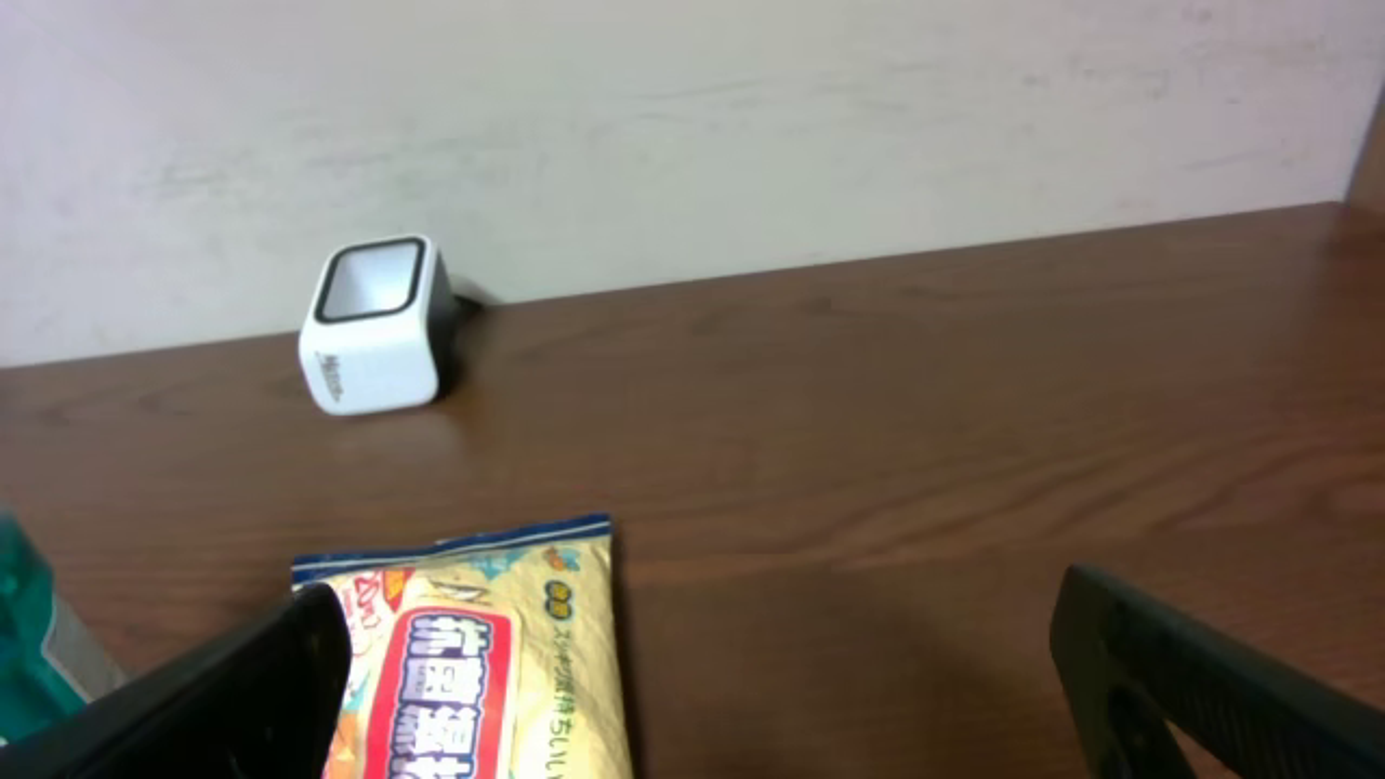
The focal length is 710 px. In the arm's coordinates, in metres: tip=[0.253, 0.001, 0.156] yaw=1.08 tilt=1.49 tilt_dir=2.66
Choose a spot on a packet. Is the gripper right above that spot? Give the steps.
Packet: at (483, 684)
Where the gripper would land: below the picture
Gap right in the picture ~ -0.085 m
Gap up in the picture ~ 0.089 m
Picture right, in the arm's axes = (cos(yaw), sin(yaw)) = (cos(1.08), sin(1.08)) = (0.471, 0.882)
Picture up, in the arm's axes = (-sin(yaw), cos(yaw)) = (-0.882, 0.471)
Move = gap right * picture right + gap up * picture up = -0.085 * (0.471, 0.882) + 0.089 * (-0.882, 0.471) = (-0.119, -0.033) m
Goal = tip + move = (0.253, 0.001) + (-0.119, -0.033) = (0.134, -0.032) m
Length of the move = sqrt((-0.119)**2 + (-0.033)**2) = 0.123 m
Lined up (within 0.02 m)? 0.123 >= 0.02, so no
